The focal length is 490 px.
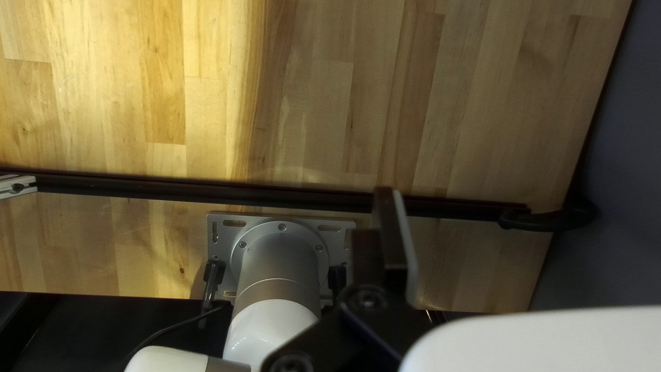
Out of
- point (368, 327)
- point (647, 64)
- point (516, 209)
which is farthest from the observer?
point (516, 209)

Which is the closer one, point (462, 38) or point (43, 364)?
point (462, 38)

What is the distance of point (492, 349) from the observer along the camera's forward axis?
0.071 meters

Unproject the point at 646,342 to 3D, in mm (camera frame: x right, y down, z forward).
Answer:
(46, 23, 71)

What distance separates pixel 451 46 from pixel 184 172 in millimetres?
340

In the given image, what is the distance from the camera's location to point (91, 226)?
1.996 feet

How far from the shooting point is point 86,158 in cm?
57.5

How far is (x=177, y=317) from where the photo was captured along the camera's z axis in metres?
0.986

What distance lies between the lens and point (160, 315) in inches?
38.97

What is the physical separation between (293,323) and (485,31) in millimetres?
375

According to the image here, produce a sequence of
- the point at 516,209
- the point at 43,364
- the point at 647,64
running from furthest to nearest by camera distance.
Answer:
the point at 43,364, the point at 516,209, the point at 647,64

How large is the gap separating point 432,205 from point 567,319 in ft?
1.797

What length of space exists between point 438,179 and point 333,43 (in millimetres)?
209

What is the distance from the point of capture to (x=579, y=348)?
0.070 m

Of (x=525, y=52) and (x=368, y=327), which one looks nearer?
(x=368, y=327)

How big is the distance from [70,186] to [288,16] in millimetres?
316

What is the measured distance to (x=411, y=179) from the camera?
0.614 m

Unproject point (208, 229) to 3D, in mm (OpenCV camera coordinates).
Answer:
(-153, 55, 613)

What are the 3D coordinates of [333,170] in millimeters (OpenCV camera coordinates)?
(4, -19, 602)

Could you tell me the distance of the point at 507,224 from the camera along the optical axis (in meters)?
0.608

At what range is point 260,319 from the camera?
441mm

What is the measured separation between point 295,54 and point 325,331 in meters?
0.482

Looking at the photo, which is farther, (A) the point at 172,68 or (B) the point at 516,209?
(B) the point at 516,209
